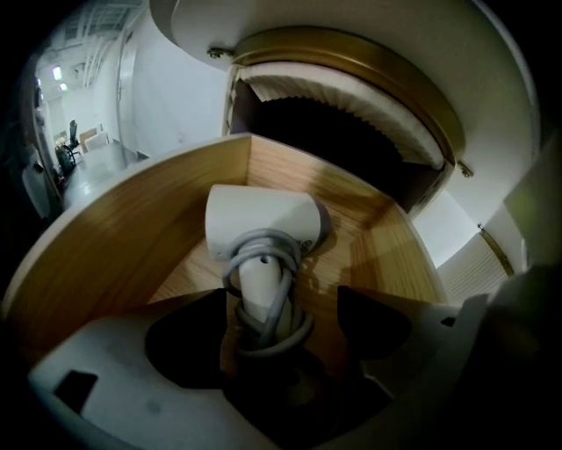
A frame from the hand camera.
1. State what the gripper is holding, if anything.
The gripper doesn't appear to be holding anything, as its dark fingertips are spread apart.
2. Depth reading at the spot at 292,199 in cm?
The camera is 10.8 cm from the spot at 292,199.
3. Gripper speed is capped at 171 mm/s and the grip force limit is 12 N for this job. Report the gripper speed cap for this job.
The gripper speed is capped at 171 mm/s.
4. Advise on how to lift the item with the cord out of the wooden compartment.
Grip it firmly around the handle and lift it straight up, keeping the wrapped cord from snagging on the wooden sides.
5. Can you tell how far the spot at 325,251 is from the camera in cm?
16.4 cm, roughly.
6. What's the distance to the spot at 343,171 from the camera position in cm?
It's about 14.7 cm away.
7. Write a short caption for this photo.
A white hair dryer with its grey cord wrapped around the handle lies in an open wooden drawer.
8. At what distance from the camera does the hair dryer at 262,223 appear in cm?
Estimated at 9.5 cm.
